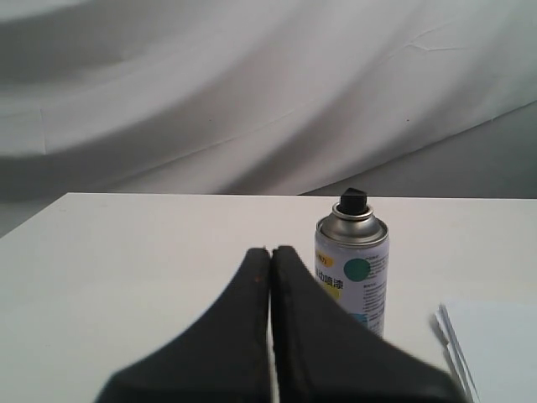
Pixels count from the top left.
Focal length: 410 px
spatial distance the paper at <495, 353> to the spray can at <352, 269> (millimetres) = 185
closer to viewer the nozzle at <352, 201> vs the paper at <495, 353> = nozzle
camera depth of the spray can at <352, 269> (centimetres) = 29
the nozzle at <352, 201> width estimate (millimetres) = 20
